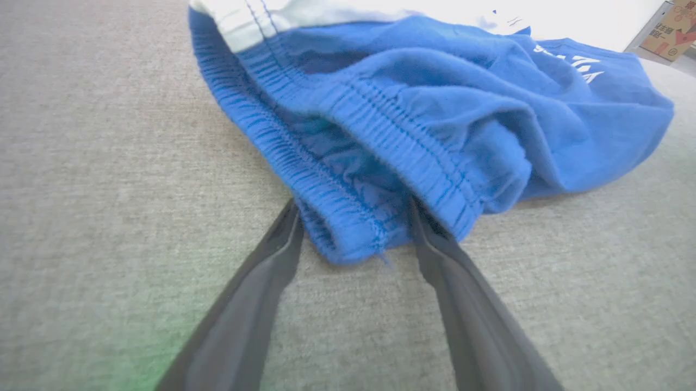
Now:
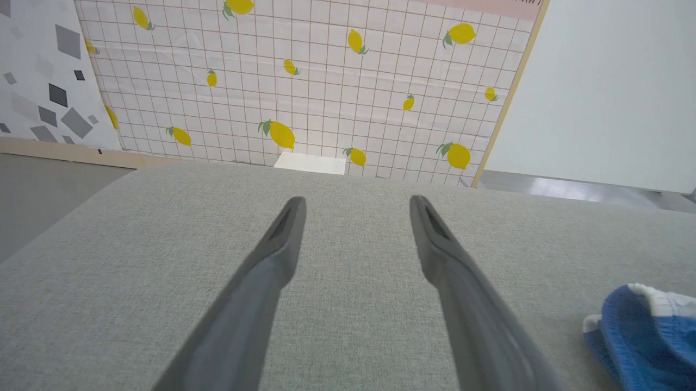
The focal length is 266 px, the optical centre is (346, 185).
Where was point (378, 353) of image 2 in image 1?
[186, 205]
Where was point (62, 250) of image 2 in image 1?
out of view
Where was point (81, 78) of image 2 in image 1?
out of view
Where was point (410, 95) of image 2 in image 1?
out of view
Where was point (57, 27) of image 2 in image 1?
out of view
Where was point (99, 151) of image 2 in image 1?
out of view
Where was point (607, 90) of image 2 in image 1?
out of view
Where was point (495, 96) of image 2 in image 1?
out of view
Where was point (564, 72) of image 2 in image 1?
out of view
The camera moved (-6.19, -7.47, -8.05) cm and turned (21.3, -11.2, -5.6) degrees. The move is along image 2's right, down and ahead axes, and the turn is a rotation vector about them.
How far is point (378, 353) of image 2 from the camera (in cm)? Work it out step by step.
Match in image 1: (186, 205)
Lens distortion: small
With the camera's turn undone = (186, 205) rotated by (-21.3, 11.2, 5.6) degrees = (234, 291)
Disparity in x = 234 − 378 = -144 px
Pixels from centre = 234 − 346 = -112 px
Depth = (focal length × move right − pixels from centre × move ahead) ÷ disparity = (266 × (-6.19) − (-112) × (-8.05)) ÷ (-144) = (-1646.54 − 901.6) ÷ (-144) = -2548.14 ÷ (-144) = 17.7 cm
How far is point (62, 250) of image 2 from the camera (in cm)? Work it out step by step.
Match in image 1: out of view, so can't triangulate
Depth ≈ 23.2 cm
